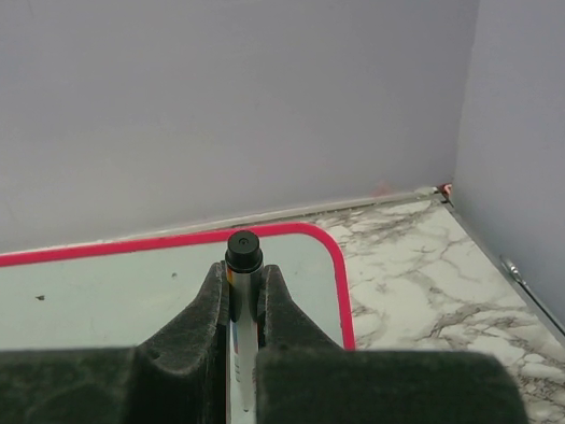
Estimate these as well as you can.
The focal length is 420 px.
More than 7 centimetres between the camera and the marker at (242,251)?
Answer: Yes.
Determine whether the point at (551,192) is located at a distance greater than 100 centimetres from the camera.
Answer: No.
Does the point at (269,155) fall at a range of less than 49 centimetres from the camera?
Answer: No.
I'm checking: the point at (81,145) further than 100 centimetres from the camera?
Answer: No.
Can you tell how far the point at (246,93) is from the camera in cm? No need to be exact.
Answer: 56 centimetres.
Can you estimate how far the point at (113,90) is from the marker at (242,251) in cm? No need to be exact.
Answer: 49 centimetres.
Tell me the distance from the camera to the point at (311,68). Give it in cm. No need to be exact.
Answer: 55 centimetres.
Please estimate how far the point at (545,423) lies from the point at (81,145). Give it in cm. No need to be exact.
Answer: 60 centimetres.
